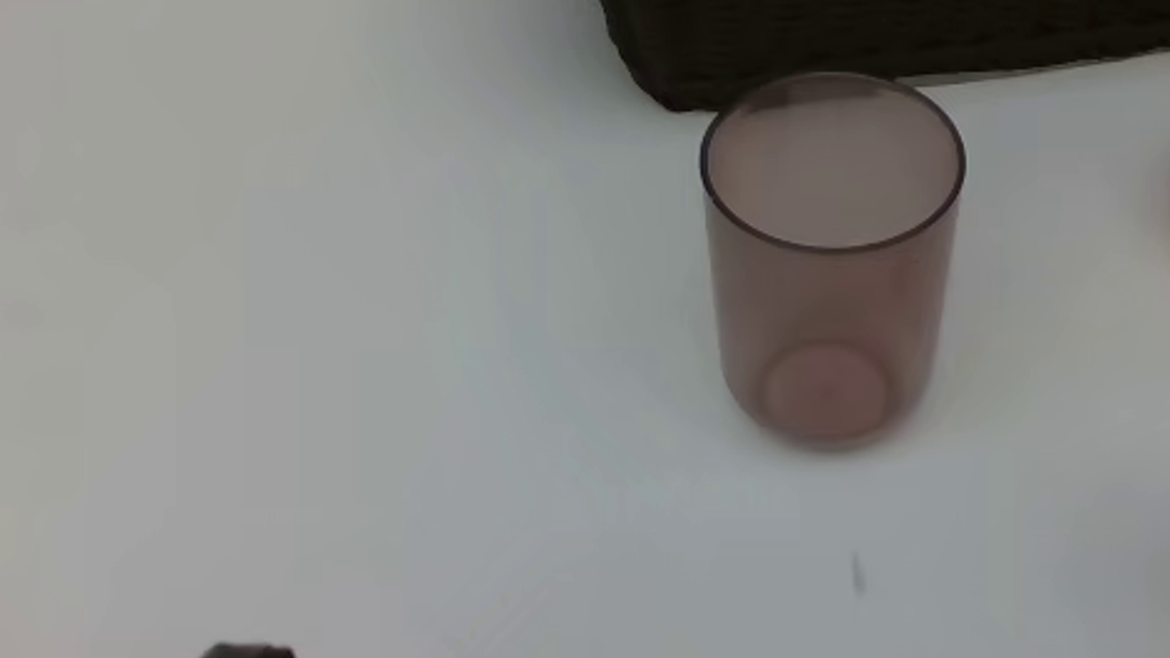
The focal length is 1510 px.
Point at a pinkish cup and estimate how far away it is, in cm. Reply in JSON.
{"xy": [833, 266], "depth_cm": 37.8}
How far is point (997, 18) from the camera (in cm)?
53.4
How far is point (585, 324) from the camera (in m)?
0.493
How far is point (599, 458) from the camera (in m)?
0.459
